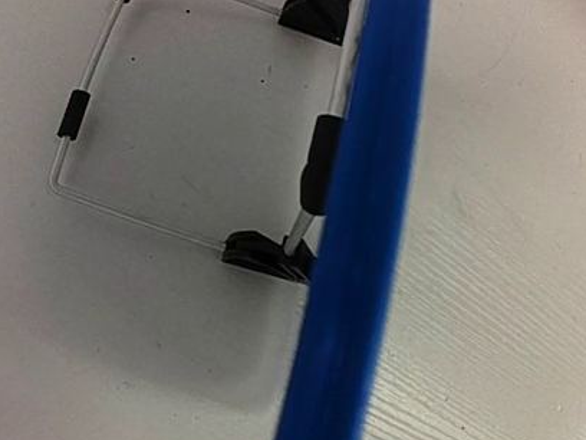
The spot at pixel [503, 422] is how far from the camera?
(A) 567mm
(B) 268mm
(B)
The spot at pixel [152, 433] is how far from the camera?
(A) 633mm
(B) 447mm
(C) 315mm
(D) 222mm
(D)
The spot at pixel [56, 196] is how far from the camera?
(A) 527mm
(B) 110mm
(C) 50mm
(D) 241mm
(D)
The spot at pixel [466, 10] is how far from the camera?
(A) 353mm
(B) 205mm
(A)
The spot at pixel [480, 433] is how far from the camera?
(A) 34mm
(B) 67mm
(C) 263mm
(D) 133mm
(C)
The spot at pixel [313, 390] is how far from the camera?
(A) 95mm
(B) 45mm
(B)
